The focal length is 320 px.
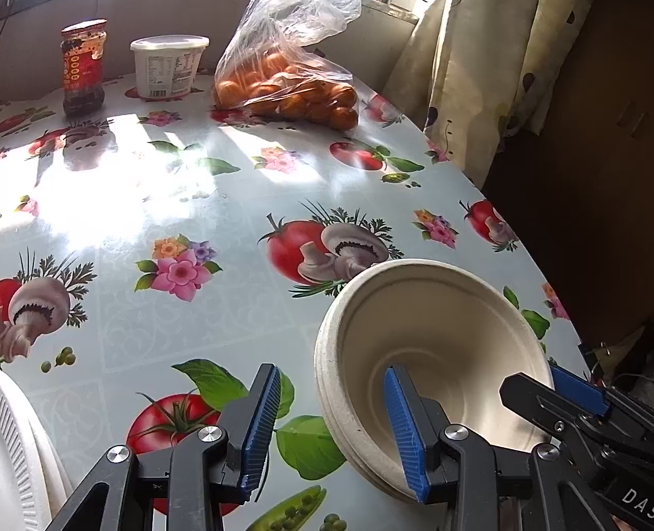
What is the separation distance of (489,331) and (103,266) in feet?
0.828

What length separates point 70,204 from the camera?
0.653 ft

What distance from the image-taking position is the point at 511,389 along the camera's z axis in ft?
0.420

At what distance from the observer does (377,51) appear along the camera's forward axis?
2.059ft

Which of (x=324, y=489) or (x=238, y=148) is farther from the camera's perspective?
(x=238, y=148)

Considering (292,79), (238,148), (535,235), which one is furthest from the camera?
(535,235)

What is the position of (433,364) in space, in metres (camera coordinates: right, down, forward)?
(0.066, 0.060, 0.180)

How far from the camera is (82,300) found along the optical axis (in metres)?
0.155

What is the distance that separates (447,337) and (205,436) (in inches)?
5.91

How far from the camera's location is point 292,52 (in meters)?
0.366

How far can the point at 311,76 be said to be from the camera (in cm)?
36.3

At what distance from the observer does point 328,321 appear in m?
0.133

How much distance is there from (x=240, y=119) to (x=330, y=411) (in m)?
0.370

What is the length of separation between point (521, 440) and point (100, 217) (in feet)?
1.038

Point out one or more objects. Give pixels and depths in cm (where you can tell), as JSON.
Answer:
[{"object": "white tub", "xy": [170, 66], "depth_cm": 32.9}, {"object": "curtain", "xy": [482, 50], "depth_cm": 42.5}, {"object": "sauce jar", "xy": [83, 68]}]

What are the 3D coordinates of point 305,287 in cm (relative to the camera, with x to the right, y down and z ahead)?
(-1.5, 1.5, 21.4)

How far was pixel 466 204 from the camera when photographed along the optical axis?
14.48 inches

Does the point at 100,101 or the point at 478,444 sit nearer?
the point at 478,444
